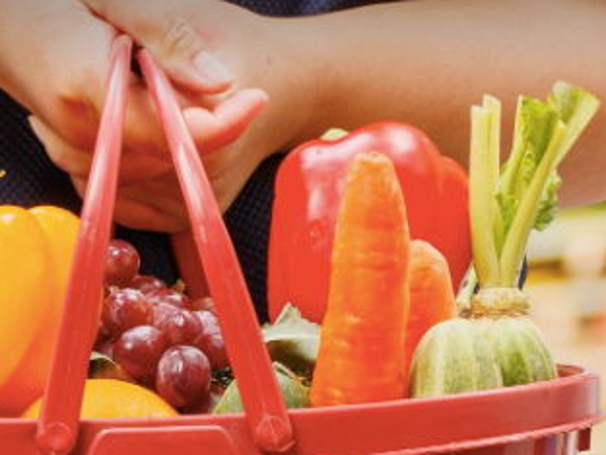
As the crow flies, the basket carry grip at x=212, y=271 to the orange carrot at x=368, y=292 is 98 mm.
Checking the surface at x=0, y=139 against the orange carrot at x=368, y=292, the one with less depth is the orange carrot at x=368, y=292.
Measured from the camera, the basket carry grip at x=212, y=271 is 977 mm away.
